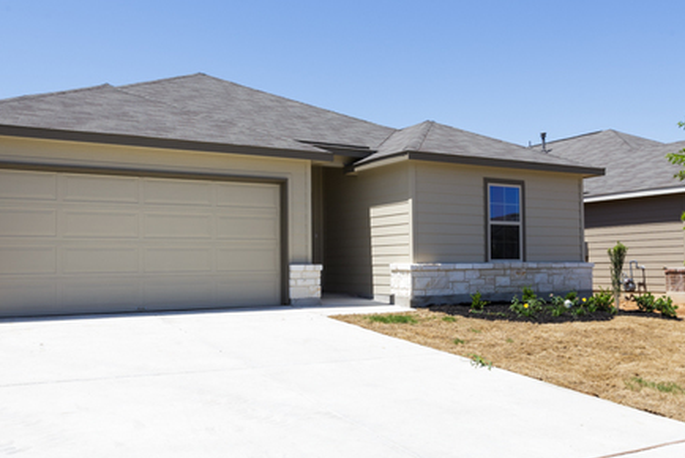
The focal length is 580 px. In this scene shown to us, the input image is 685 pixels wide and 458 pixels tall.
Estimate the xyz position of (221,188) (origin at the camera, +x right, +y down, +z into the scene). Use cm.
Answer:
(-228, -76, 1079)

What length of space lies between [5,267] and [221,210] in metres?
3.73

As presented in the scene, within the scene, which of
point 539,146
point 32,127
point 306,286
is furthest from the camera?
point 539,146

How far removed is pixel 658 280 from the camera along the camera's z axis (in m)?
15.2

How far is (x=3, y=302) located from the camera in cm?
906

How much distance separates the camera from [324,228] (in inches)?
568

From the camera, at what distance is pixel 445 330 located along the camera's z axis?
8.67 m

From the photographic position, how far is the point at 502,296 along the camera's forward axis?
12317 millimetres

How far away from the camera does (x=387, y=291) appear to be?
12.1 metres

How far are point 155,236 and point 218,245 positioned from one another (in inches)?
46.3

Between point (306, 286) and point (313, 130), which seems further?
point (313, 130)

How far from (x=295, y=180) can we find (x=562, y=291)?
6.51 meters

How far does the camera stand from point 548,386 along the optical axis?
18.0ft

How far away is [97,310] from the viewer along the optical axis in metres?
9.68

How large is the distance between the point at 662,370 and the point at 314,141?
8.24 m

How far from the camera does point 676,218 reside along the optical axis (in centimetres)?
1477

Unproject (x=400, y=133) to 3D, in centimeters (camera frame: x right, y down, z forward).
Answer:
(138, -230, 1413)

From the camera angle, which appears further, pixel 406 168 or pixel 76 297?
pixel 406 168

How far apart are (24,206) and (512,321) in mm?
8272

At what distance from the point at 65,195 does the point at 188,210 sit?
208 cm

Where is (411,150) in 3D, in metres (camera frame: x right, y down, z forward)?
(1.29, -1.48, 11.13)

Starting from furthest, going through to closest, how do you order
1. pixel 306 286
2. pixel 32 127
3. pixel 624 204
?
pixel 624 204 > pixel 306 286 > pixel 32 127

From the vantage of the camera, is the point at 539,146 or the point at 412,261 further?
the point at 539,146
